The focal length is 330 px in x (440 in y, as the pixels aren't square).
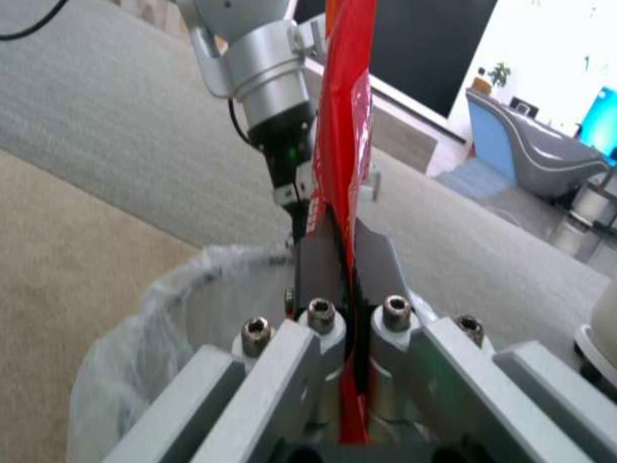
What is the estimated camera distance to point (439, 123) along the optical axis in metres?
5.000

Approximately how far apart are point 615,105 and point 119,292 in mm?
5894

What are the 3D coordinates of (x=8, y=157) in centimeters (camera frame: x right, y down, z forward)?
(-75.7, -14.0, 81.3)

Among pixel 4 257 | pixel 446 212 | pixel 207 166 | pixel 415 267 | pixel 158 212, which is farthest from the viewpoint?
pixel 446 212

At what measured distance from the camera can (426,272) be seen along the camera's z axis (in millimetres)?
1514

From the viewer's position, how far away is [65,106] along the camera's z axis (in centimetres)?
113.2

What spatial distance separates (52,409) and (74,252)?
0.942 feet

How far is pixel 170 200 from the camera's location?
3.231ft

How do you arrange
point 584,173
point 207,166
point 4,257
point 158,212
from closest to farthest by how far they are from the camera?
1. point 4,257
2. point 158,212
3. point 207,166
4. point 584,173

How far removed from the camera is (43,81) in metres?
1.192

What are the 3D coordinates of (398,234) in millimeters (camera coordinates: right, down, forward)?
(465, 12, 1678)

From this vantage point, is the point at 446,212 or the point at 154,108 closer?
the point at 154,108

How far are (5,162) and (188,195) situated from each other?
0.440 metres

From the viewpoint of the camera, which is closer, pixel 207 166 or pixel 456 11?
pixel 207 166

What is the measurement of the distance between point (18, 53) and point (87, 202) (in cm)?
87.3

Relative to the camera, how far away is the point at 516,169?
437.4cm

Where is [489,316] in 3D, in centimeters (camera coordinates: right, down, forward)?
(82.1, 28.7, 146.4)

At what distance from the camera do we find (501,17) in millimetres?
4516

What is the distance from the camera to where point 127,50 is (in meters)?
1.811

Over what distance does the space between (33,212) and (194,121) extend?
32.64 inches

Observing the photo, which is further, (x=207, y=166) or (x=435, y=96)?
(x=435, y=96)

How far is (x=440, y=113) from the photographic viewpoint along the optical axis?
16.384 feet

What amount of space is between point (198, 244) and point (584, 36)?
5.742 metres
